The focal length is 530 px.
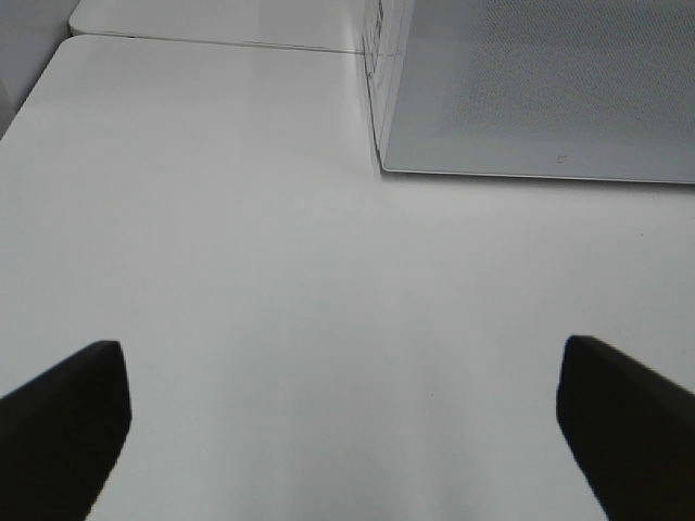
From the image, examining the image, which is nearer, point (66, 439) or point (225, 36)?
point (66, 439)

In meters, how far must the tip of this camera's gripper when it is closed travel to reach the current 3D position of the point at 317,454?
0.25

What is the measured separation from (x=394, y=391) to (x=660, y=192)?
377 millimetres

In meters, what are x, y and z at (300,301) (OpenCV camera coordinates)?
(-0.036, 0.051, 0.425)

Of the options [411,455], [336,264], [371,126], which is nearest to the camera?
[411,455]

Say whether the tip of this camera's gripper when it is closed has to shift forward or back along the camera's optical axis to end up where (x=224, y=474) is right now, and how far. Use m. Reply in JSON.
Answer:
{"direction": "forward", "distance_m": 0.207}

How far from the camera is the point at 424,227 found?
495 mm

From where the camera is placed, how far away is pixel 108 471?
112 mm

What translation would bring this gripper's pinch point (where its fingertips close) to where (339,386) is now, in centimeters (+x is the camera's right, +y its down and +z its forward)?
(-0.4, 7.4, 25.6)

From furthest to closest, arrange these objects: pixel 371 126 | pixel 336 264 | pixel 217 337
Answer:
pixel 371 126, pixel 336 264, pixel 217 337

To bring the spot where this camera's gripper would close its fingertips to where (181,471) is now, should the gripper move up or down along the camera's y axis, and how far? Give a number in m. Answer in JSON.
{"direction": "down", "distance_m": 0.111}

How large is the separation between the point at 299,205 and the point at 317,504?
26.1 cm

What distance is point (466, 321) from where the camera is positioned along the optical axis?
0.43 metres

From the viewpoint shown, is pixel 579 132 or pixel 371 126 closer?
pixel 579 132

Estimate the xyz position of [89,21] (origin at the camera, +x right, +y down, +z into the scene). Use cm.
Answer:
(-32.3, -27.2, 68.3)

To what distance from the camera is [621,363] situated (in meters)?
0.10

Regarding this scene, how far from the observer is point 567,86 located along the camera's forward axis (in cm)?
46.2

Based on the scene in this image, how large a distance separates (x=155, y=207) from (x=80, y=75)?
23.7 centimetres

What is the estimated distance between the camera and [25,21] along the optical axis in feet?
1.86

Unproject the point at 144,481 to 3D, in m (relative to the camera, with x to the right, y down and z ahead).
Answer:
(-0.119, 0.145, 0.321)

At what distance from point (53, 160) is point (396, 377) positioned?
1.231ft

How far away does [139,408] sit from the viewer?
0.35 meters

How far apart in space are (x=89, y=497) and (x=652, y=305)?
18.60 inches

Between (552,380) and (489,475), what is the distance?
96 millimetres

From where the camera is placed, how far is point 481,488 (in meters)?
0.34

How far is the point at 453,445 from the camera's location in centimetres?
35.7

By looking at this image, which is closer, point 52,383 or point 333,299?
point 52,383
